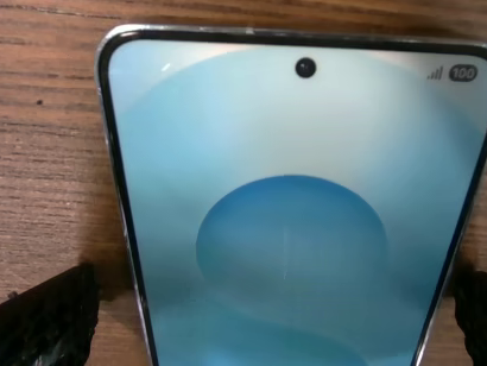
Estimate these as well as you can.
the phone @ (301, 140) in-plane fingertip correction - 0.2 inches to the right and 1.7 inches up
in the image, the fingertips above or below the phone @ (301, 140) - below
